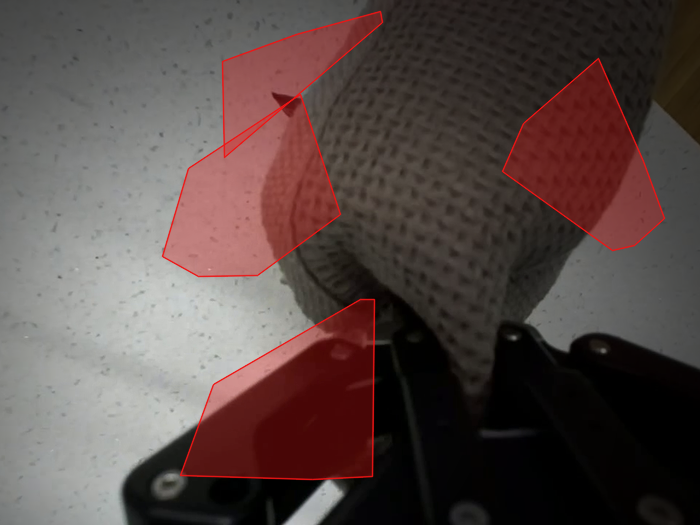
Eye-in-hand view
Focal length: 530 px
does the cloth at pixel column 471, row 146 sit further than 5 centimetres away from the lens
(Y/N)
Y
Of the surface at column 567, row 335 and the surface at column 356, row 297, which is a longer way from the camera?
The surface at column 567, row 335 is deeper.
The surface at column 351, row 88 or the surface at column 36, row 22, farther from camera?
The surface at column 36, row 22 is the farther one.
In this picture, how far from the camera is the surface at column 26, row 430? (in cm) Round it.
29 centimetres, roughly.
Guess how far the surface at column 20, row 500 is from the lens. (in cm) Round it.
It's about 31 centimetres away.
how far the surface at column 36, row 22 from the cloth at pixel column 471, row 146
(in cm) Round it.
I get 20 centimetres.
